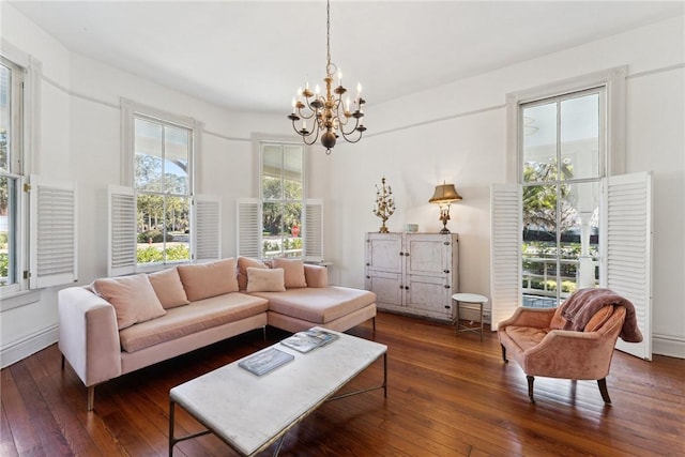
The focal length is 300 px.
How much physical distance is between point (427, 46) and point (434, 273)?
273cm

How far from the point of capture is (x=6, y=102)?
287cm

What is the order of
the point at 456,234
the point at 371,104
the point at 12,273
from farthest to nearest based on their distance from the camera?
the point at 371,104 → the point at 456,234 → the point at 12,273

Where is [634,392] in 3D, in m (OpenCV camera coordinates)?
(2.29, 1.29, 2.37)

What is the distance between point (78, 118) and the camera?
350 cm

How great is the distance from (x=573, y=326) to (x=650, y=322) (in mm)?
1179

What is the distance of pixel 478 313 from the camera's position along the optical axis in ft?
13.3

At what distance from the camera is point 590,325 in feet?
7.45

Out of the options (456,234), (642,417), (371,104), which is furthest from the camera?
(371,104)

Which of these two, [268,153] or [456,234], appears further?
[268,153]

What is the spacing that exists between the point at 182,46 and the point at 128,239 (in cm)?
241

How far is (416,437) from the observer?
1.89 metres

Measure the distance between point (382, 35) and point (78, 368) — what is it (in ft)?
13.1

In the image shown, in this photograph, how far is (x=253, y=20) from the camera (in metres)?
2.92

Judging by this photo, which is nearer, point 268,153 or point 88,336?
point 88,336

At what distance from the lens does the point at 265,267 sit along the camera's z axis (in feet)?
13.7

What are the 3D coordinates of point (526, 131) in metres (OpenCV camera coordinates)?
(2.33, -1.24, 3.84)

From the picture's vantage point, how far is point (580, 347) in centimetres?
216

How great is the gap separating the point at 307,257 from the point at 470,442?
3.84 meters

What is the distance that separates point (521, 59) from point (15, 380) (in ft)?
19.8

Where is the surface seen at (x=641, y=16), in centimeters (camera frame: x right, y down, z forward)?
(291, -206, 294)

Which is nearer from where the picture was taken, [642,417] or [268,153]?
[642,417]

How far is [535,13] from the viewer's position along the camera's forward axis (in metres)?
2.86
